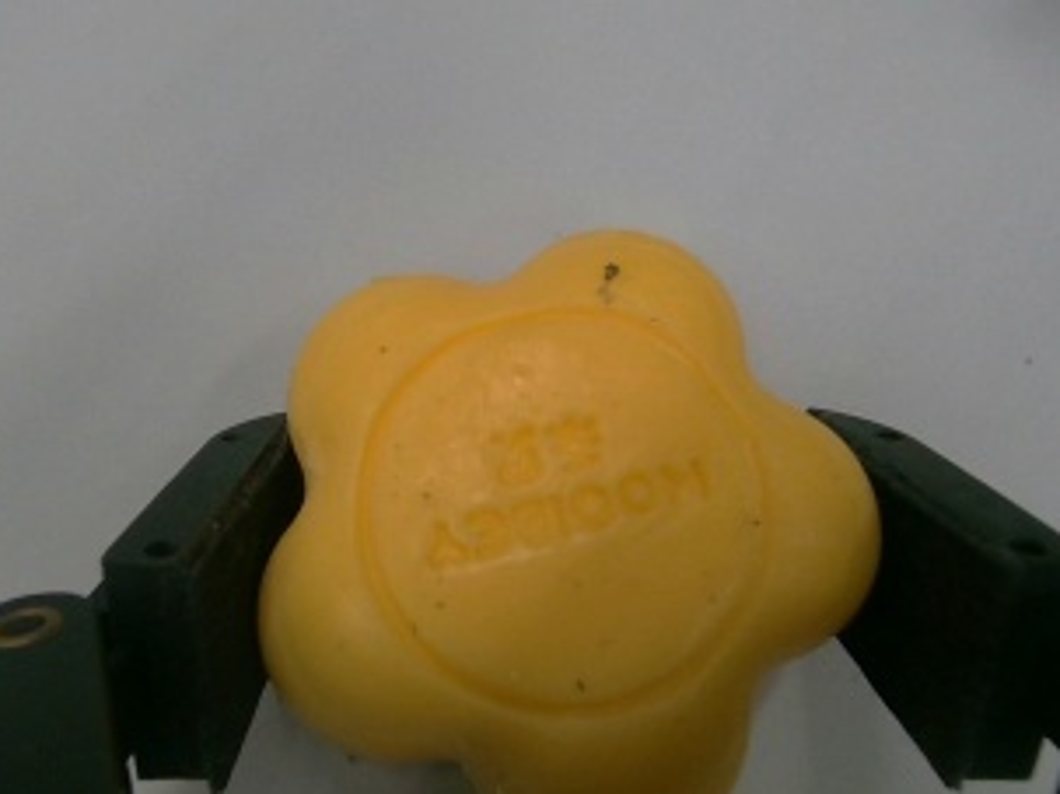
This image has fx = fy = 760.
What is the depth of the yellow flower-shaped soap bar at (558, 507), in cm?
6.8
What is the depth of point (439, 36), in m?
0.13
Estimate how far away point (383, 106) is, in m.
0.12
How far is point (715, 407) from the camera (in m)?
0.07
